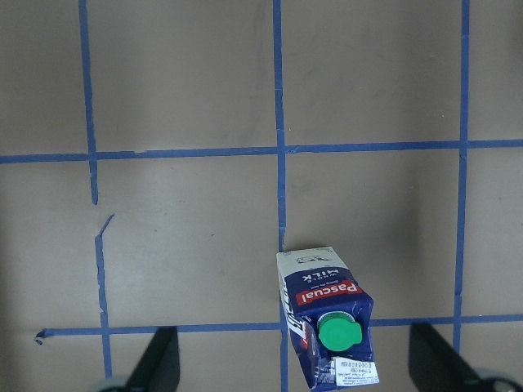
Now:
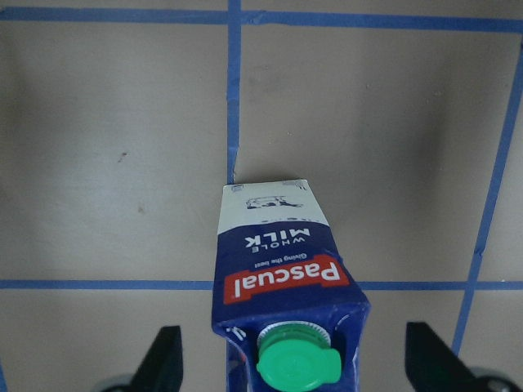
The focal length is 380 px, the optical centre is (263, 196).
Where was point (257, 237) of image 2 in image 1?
[309, 275]
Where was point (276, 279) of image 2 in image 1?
[324, 292]
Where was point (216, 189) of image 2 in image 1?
[271, 256]
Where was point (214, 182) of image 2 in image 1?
[270, 251]
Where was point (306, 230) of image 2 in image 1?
[336, 270]
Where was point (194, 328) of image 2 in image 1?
[256, 362]
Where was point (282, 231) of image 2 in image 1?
[322, 271]
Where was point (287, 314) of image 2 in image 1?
[331, 306]
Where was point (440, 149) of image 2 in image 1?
[418, 222]
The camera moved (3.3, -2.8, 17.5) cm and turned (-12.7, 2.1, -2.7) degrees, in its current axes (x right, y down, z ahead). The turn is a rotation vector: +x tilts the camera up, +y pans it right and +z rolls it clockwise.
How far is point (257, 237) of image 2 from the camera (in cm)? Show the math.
Same point in image 1: (309, 275)
Lens distortion: small
Corrected for the turn = (309, 275) rotated by (12.7, -2.1, 2.7) degrees = (292, 191)
Parallax in y = 191 − 237 = -46 px
Pixels from centre = 191 − 196 = -5 px
Depth = (focal length × move down − pixels from centre × move ahead) / parallax = (380 × (-2.8) − (-5) × 17.5) / (-46) = (-1064 − (-87.5)) / (-46) = -976.5 / (-46) = 21.2 cm
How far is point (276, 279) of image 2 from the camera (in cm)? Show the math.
Same point in image 1: (324, 292)
Lens distortion: small
Corrected for the turn = (324, 292) rotated by (12.7, -2.1, 2.7) degrees = (306, 208)
Parallax in y = 208 − 279 = -71 px
Pixels from centre = 208 − 196 = 12 px
Depth = (focal length × move down − pixels from centre × move ahead) / parallax = (380 × (-2.8) − 12 × 17.5) / (-71) = (-1064 − 210) / (-71) = -1274 / (-71) = 17.9 cm
